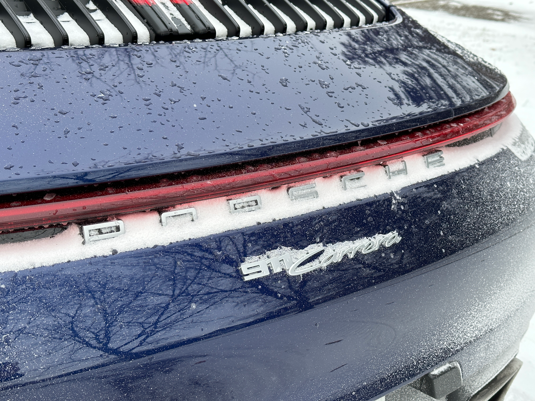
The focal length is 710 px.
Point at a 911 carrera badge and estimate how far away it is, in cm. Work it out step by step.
Position in the image: (313, 256)
Edges: (241, 271), (400, 237)
Size in pixels = √((400 - 241)² + (271 - 237)²) = 163 px
Actual size ≈ 24.0 cm
Distance = focal length · actual size / size in pixels = 710 · 24.0 / 163 = 104.5 cm
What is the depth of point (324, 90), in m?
1.164
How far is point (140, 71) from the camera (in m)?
1.068
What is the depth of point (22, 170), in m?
0.926
